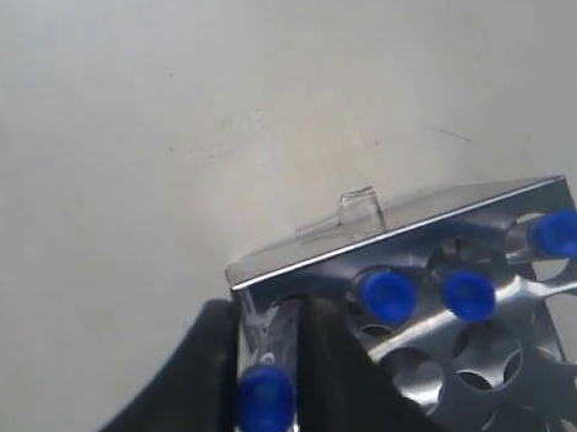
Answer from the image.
Query: need distance the spot at pixel [55, 71] to the spot at pixel [261, 20]
[inches]
Result: Straight line: 3.6 inches.
Query: need distance the spot at pixel [70, 410] to the spot at pixel [257, 56]
[inches]
Result: Straight line: 6.6 inches.
Query: need distance the spot at pixel [208, 60] to the spot at pixel [66, 39]
[inches]
Result: Straight line: 2.4 inches.
Query: Compute the depth of the spot at pixel [208, 60] in camera coordinates. [inches]
Result: Maybe 10.5 inches.
